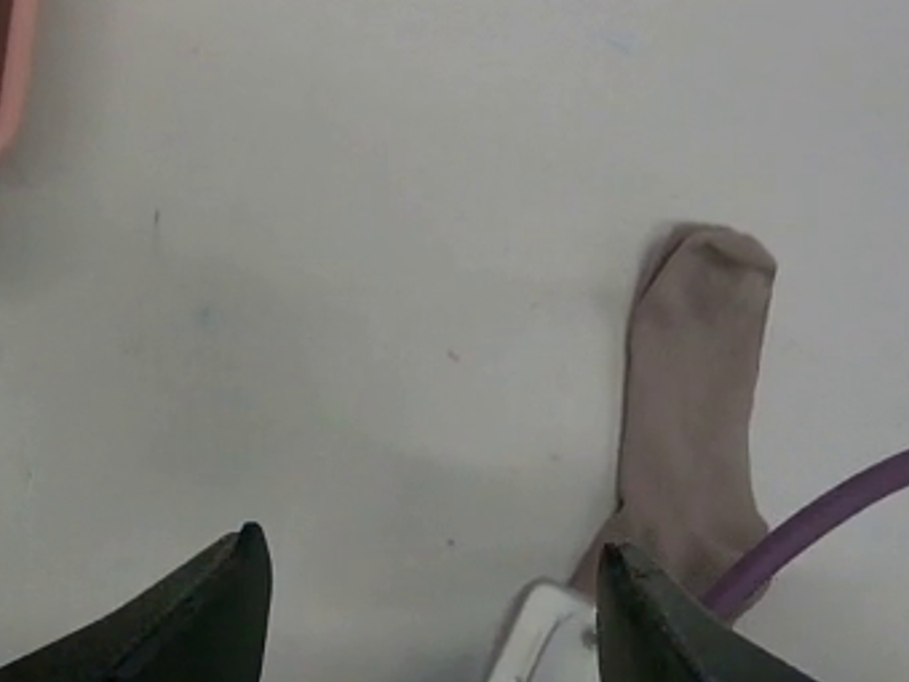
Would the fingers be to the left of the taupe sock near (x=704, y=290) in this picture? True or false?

True.

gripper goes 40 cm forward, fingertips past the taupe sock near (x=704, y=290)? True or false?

True.

